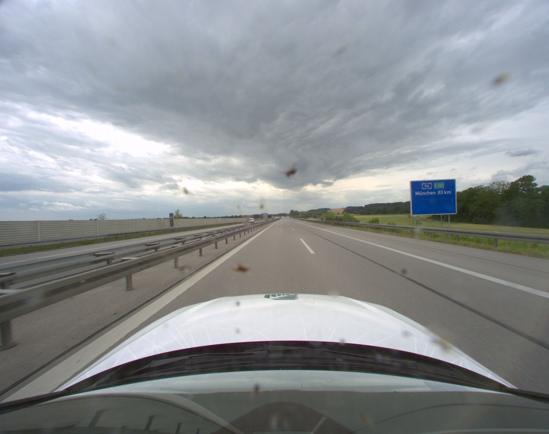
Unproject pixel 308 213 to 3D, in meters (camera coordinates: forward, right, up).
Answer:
(27.49, 4.00, 0.25)

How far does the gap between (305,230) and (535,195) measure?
104406 millimetres

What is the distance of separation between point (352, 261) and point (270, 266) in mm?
2718

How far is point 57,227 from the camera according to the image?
58.3 feet

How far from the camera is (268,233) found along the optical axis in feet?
64.8

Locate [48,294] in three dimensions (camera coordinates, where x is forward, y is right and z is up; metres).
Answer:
(2.70, -3.02, -1.01)

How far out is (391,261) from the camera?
265 inches

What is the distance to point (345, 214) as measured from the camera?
1391 inches

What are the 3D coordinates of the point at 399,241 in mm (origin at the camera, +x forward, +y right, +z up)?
(12130, 7185, -1465)

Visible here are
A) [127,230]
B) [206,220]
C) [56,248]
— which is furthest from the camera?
[206,220]

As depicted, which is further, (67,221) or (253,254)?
(67,221)

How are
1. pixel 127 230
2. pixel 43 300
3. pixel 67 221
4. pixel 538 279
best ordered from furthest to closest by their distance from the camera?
pixel 127 230 → pixel 67 221 → pixel 538 279 → pixel 43 300

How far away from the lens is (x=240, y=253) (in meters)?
8.62

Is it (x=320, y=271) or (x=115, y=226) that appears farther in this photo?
(x=115, y=226)

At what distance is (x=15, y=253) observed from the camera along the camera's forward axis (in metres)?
13.7

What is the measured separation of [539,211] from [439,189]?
98.9m

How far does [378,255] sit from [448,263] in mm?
2030

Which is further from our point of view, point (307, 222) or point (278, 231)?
point (307, 222)

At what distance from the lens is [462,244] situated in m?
10.1

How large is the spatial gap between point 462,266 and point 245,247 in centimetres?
832

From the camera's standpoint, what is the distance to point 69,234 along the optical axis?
1881 centimetres

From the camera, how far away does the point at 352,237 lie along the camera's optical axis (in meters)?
14.6

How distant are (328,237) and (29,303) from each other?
14.1 m
